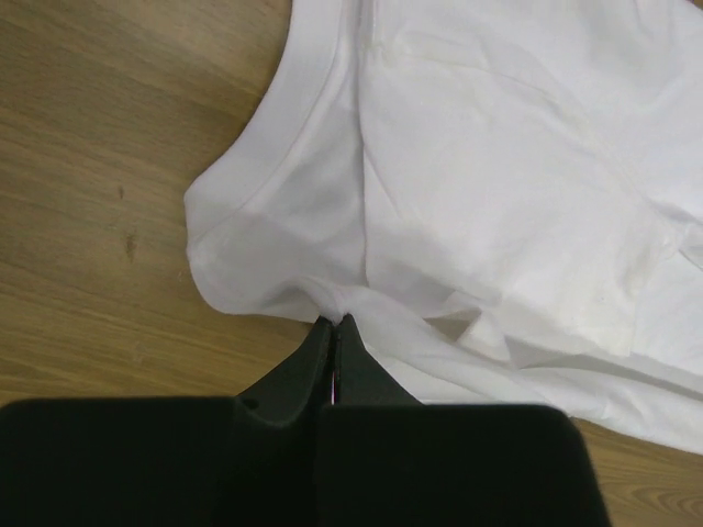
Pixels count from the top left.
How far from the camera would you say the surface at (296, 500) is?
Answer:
6.1 cm.
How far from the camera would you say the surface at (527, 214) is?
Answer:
23.6 cm.
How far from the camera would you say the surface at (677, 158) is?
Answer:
24.7 cm.
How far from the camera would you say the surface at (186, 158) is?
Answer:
19.2 cm.
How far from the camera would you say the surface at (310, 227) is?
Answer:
21.4 cm.
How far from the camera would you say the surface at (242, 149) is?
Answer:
19.4 cm.
